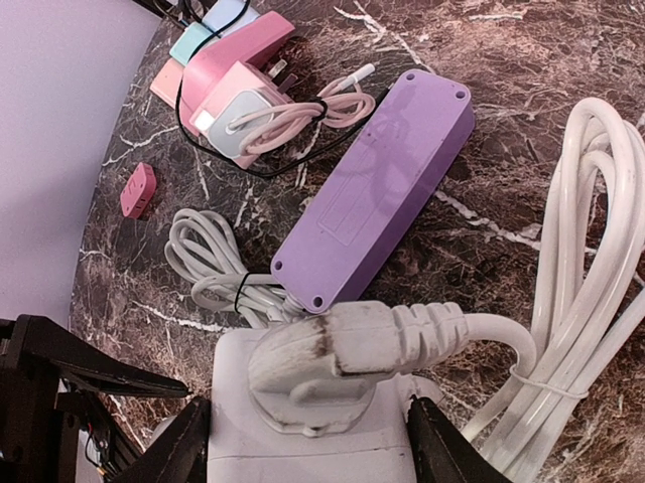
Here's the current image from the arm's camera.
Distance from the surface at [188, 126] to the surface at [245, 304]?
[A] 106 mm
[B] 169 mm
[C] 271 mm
B
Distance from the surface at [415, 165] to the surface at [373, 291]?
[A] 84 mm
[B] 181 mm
A
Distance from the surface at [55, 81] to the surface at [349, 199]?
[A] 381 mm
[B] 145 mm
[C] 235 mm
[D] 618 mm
D
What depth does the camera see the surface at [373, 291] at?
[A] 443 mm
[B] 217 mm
B
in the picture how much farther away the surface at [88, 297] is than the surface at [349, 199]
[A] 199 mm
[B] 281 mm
B
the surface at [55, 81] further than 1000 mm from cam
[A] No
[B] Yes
A
